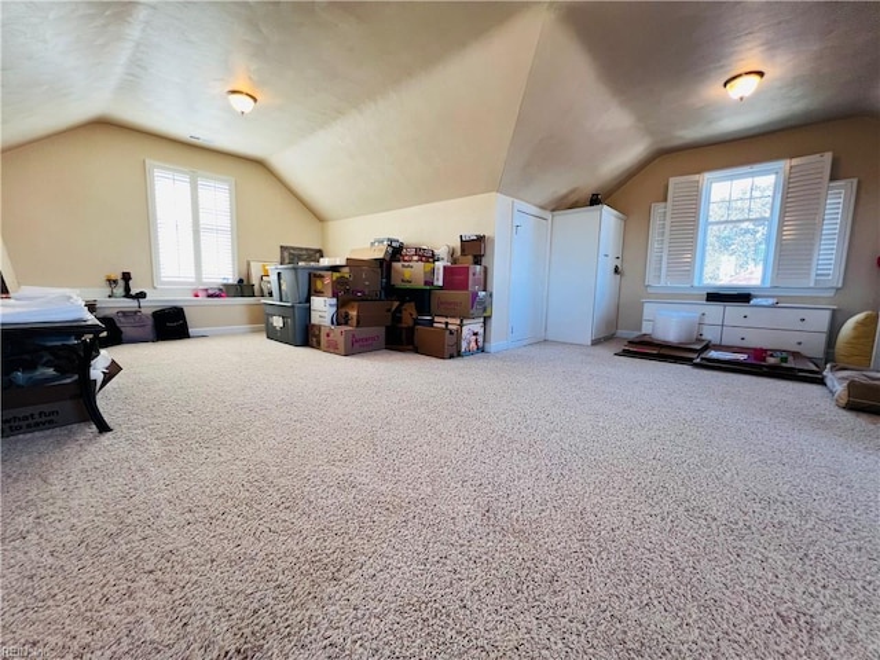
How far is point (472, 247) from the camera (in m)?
4.043
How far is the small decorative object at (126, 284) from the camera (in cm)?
438.3
